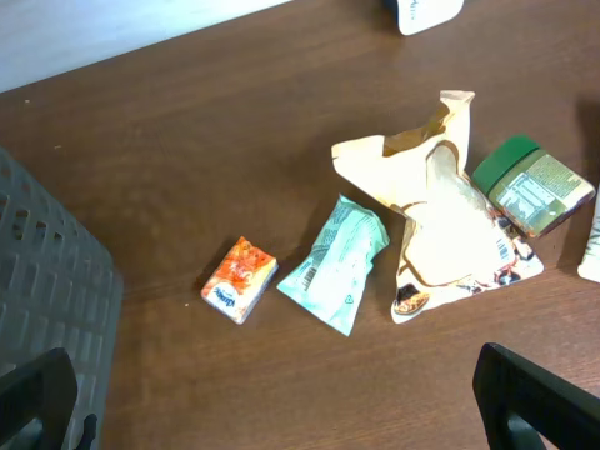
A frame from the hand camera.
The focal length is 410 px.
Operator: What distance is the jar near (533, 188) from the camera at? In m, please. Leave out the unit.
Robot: 0.360
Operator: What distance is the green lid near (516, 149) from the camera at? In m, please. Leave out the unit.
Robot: 0.377
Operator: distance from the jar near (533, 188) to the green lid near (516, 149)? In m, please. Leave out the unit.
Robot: 0.041
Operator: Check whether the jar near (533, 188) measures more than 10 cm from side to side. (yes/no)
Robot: No.
